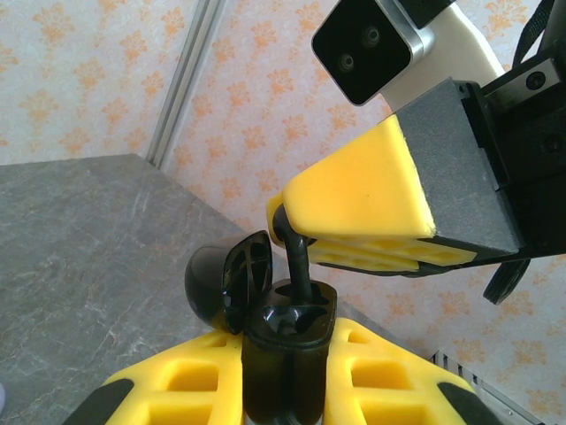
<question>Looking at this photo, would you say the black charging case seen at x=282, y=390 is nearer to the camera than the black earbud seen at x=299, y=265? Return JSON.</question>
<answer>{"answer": true}</answer>
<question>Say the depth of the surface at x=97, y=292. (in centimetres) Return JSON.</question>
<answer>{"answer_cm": 41.3}</answer>
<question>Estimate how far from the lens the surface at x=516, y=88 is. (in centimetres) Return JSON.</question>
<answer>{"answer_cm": 12.4}</answer>
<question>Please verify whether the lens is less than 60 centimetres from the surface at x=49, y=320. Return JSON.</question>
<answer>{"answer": true}</answer>
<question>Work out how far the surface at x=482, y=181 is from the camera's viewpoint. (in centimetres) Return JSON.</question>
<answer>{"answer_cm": 10.3}</answer>
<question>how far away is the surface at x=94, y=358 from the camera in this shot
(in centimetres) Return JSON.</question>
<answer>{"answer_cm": 34.6}</answer>
